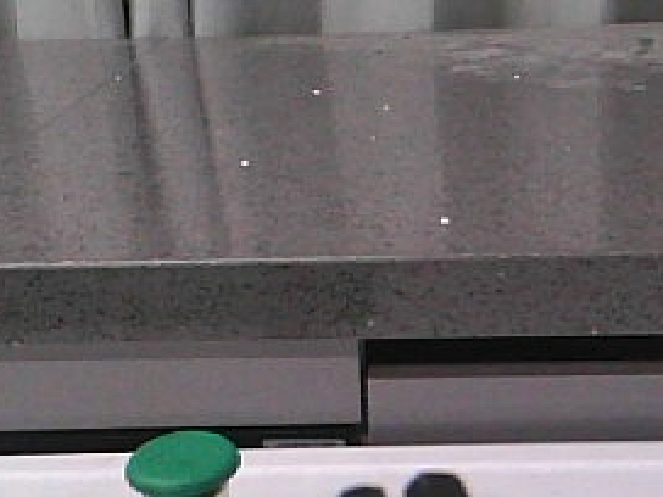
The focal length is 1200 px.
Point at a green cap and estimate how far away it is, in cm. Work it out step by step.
Pixel: (181, 466)
Edges: (127, 466), (237, 466)
Size in pixels = 237 − 127 = 110 px
Physical size ≈ 3.8 cm
Distance from the camera = focal length × physical size ÷ size in pixels = 1200 × 3.8 ÷ 110 = 41.5 cm
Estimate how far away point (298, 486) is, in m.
0.545
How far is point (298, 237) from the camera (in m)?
0.564
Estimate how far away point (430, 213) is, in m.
0.595
